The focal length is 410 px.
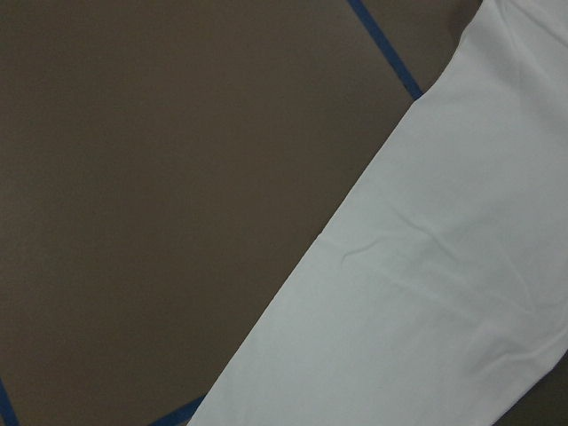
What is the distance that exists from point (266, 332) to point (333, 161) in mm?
142

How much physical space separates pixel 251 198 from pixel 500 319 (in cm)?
20.6

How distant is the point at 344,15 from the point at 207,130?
153 millimetres

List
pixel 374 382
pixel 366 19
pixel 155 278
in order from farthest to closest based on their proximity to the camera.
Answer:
pixel 366 19, pixel 155 278, pixel 374 382

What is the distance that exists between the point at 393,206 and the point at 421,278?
5.8 cm

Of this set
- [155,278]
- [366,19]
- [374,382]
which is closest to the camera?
[374,382]

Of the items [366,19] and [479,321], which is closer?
[479,321]

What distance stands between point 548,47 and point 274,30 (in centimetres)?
22.5

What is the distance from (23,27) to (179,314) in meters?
0.290

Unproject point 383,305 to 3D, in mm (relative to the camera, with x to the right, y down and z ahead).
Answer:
(74, 67, 308)

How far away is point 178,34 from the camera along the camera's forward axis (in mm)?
355

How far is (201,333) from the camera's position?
0.310m

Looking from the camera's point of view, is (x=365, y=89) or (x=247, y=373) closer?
(x=247, y=373)

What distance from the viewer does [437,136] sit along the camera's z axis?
1.076ft

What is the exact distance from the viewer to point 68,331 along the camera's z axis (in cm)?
31.5

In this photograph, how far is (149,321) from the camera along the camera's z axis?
0.314 m

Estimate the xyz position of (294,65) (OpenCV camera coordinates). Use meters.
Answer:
(0.008, -0.126, 0.345)

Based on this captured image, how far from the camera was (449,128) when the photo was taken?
1.078 feet

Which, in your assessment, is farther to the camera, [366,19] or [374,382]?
[366,19]

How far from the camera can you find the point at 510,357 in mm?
297

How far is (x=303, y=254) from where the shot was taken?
31.8 cm

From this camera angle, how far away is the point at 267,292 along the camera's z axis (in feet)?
1.030

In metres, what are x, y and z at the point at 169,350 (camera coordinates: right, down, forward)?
(-0.086, 0.101, 0.309)
